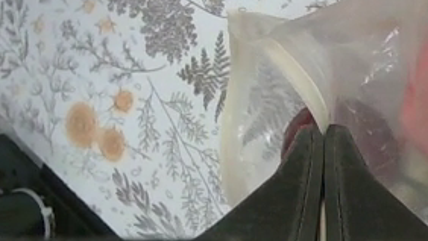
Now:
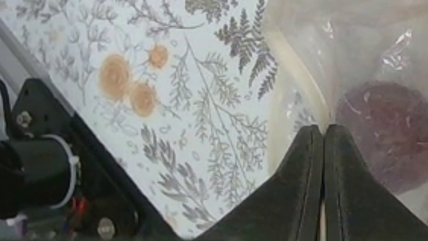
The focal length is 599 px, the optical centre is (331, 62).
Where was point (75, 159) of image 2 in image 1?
[47, 211]
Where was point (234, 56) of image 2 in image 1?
[198, 94]
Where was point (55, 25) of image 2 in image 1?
[16, 79]
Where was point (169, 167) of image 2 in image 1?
[143, 208]
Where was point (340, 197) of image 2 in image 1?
on the gripper
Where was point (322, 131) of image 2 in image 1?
on the gripper
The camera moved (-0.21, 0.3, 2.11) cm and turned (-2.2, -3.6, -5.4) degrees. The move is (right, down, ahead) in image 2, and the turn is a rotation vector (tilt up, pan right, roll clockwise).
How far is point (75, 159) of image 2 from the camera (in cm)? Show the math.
In image 1: (47, 211)
Lens distortion: small
Without the rotation = (47, 211) rotated by (2.2, 3.6, 5.4) degrees = (83, 158)
Disparity in x = 83 − 75 = 8 px, too small to triangulate
Estimated depth ≈ 51.2 cm
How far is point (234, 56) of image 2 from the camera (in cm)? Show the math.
In image 1: (198, 94)
Lens distortion: small
Without the rotation = (198, 94) rotated by (2.2, 3.6, 5.4) degrees = (236, 60)
Disparity in y = 60 − 56 = 4 px, too small to triangulate
Estimated depth ≈ 44.3 cm
